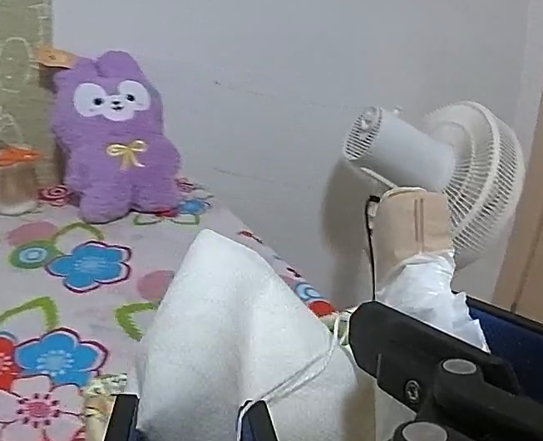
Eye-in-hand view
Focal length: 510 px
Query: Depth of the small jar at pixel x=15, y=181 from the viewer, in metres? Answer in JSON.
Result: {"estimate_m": 0.552}
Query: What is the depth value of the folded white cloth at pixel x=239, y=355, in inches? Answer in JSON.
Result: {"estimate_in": 4.9}
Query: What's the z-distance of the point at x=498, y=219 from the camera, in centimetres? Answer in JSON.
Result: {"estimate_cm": 68.7}
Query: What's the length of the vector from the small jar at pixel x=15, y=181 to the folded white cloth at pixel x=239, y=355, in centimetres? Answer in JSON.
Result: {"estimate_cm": 52.4}
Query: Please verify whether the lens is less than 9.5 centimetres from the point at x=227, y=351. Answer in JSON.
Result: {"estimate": false}
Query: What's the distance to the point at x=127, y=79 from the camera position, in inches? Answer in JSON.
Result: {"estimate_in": 23.8}
